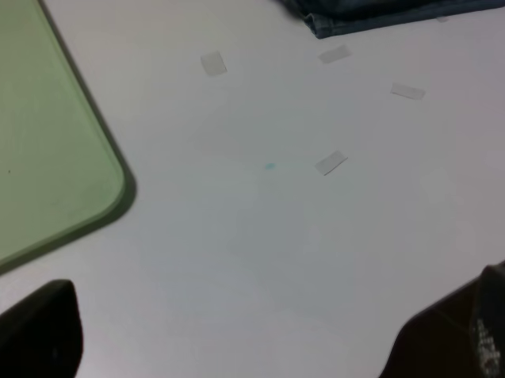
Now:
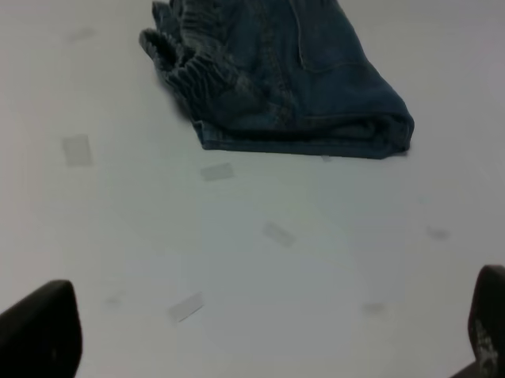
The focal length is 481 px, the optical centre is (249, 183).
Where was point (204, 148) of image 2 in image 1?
[318, 38]
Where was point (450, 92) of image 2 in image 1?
out of view
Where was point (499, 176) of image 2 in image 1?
out of view
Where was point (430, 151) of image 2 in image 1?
out of view
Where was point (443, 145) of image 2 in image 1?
out of view
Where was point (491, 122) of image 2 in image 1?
out of view
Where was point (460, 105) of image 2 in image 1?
out of view
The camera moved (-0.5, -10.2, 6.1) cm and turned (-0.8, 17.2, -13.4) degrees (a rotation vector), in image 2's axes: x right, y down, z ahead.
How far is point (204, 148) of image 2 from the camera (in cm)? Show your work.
Same point in image 1: (318, 38)
Lens distortion: small
Without the rotation = (318, 38) rotated by (0.8, -17.2, 13.4) degrees = (206, 35)
Disparity in y = 35 - 148 = -113 px
Pixels from centre = 35 - 183 = -148 px
Depth = (focal length * move down - pixels from centre * move ahead) / disparity = (481 * (-10.2) - (-148) * 6.1) / (-113) = (-4906.2 - (-902.8)) / (-113) = -4003.4 / (-113) = 35.4 cm
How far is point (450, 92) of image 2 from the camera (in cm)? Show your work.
Same point in image 1: out of view, so can't triangulate
Estimated depth: about 44.9 cm
